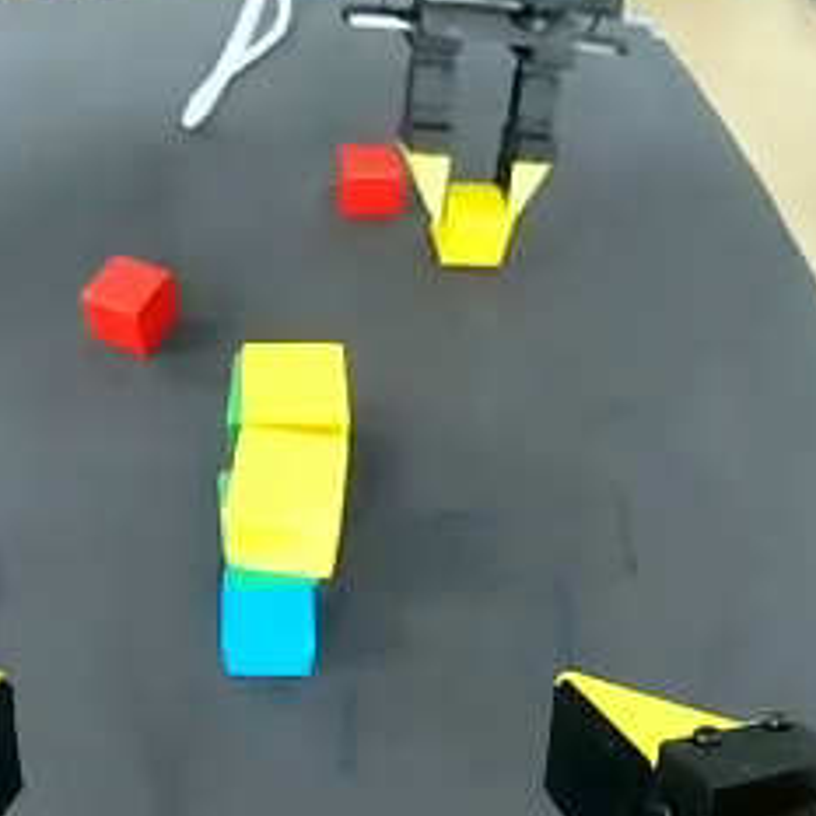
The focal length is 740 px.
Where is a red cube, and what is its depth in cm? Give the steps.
Position in the image: (134, 295)
Edges: (113, 346), (147, 265)
Size in the image = sqrt((147 - 113)^2 + (346 - 265)^2) = 88 px
True size: about 3.9 cm
Distance = focal length * true size / size in the image = 740 * 3.9 / 88 = 32.8 cm
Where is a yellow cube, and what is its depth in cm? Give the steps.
Position in the image: (292, 471)
Edges: (274, 571), (292, 432)
Size in the image = sqrt((292 - 274)^2 + (571 - 432)^2) = 140 px
True size: about 3.8 cm
Distance = focal length * true size / size in the image = 740 * 3.8 / 140 = 20.1 cm
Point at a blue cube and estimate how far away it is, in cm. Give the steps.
Position in the image: (267, 611)
Edges: (222, 623), (316, 623)
Size in the image = 316 - 222 = 94 px
True size: about 3.1 cm
Distance = focal length * true size / size in the image = 740 * 3.1 / 94 = 24.4 cm
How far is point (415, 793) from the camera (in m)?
0.228
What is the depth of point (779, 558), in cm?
28.0
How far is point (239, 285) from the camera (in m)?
0.362
